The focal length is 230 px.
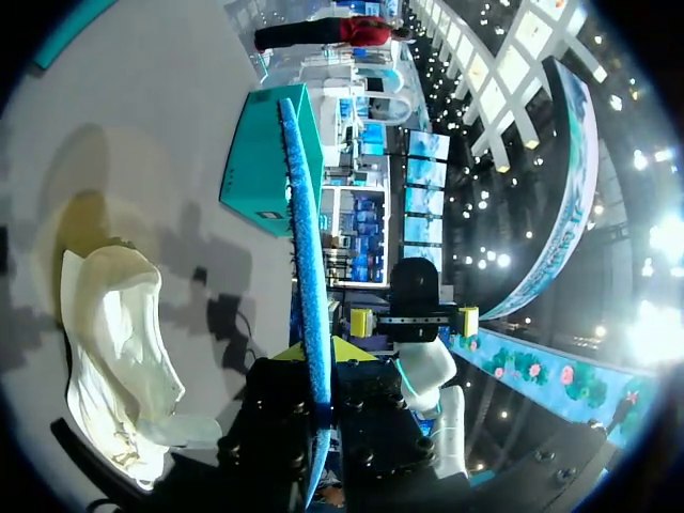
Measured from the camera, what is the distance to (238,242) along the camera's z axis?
1.596 ft

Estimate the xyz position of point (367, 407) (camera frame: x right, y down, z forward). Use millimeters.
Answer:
(10, 49, 61)

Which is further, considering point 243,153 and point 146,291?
point 243,153

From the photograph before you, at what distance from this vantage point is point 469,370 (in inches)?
178.48

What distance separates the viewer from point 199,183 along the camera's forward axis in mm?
320

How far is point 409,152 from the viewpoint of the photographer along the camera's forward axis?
6592 mm

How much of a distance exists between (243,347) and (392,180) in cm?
708.0

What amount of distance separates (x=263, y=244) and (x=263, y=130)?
13.18 inches

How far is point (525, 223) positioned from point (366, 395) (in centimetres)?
560.1

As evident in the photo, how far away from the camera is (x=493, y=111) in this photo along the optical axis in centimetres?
397.0

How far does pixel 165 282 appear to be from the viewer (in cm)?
25.6

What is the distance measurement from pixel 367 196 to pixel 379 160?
4.132 ft

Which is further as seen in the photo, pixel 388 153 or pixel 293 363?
pixel 388 153

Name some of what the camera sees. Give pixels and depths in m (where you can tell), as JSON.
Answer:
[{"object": "shoe", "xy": [112, 354]}, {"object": "insole", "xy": [305, 246], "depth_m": 0.069}]

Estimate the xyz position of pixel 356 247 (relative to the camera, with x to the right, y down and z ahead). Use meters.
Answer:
(0.650, -0.255, 6.855)

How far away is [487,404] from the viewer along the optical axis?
3503 mm

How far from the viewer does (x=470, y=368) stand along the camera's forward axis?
452.1 centimetres
